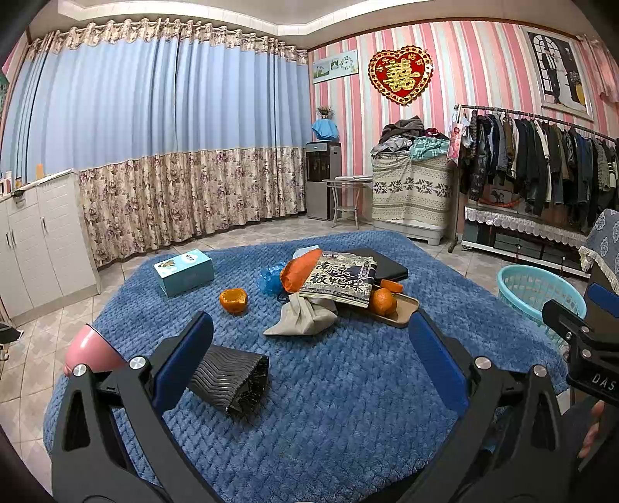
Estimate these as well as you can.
**Question:** From where this photo was taken, how far away is the point at (365, 380)? Answer in cm. No need to be exact.
**Answer:** 22

**Question:** which of the point at (215, 309) and the point at (298, 72) does the camera see from farther away
**Answer:** point at (298, 72)

**Question:** Depth comparison between the point at (282, 113) and the point at (445, 186): which is farther?
**Answer:** point at (282, 113)

**Question:** delta depth the point at (350, 311) vs the point at (302, 444)? Answer in cm. No need to be exact.
**Answer:** 19

**Question:** If you measured straight from the point at (298, 72) to the point at (445, 186) with a ruler, what would you get? Answer in cm. No need to be exact.
**Answer:** 255

**Question:** Between the point at (350, 311) and the point at (302, 444), what's the distance? Answer in cm. No need to be exact.
**Answer:** 21

**Question:** What's the length of the vector from the point at (282, 113) to the point at (215, 309)? Answer in cm. No need to be exact.
**Answer:** 300

